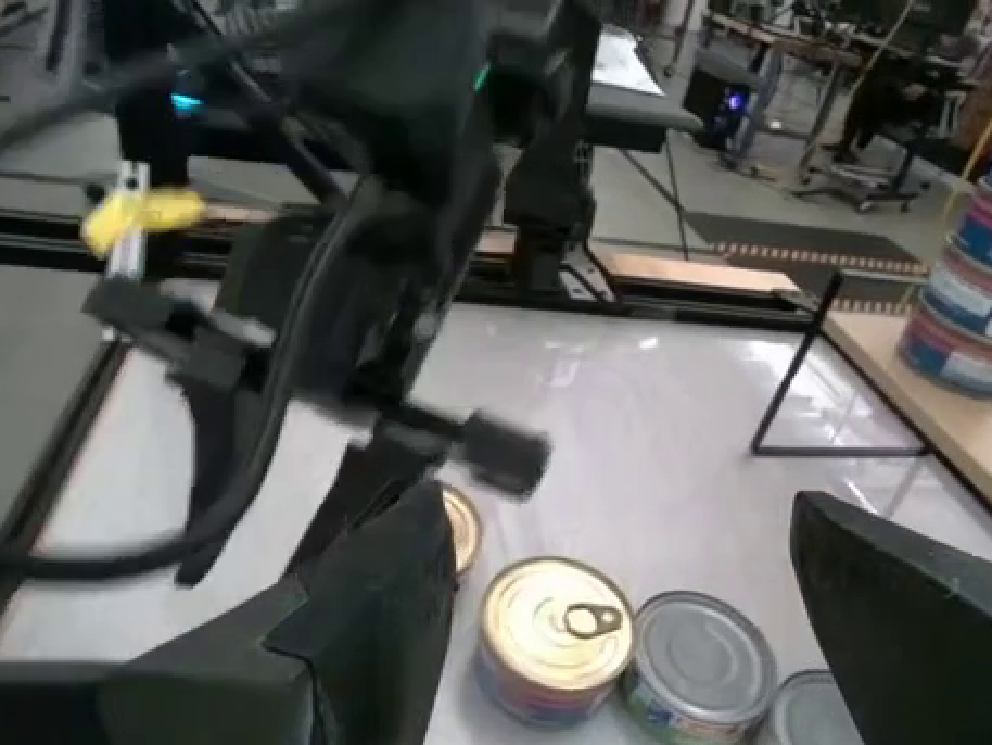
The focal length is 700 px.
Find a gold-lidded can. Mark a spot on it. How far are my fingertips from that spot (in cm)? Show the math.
Where the fingertips would meet: at (634, 512), depth ≈ 10.9 cm
Gold-lidded can: at (556, 633), depth ≈ 37.4 cm
Ahead = object depth − fingertip depth = 37.4 − 10.9 = 26.5 cm
Right of the fingertips ≈ -1.6 cm
Down from the fingertips ≈ 11.0 cm
Distance = √(ahead² + right² + down²) = √(26.5² + (-1.6)² + 11.0²) = 28.7 cm
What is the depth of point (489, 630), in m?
0.364
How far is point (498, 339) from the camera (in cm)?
69.0
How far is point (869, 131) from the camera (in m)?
4.861
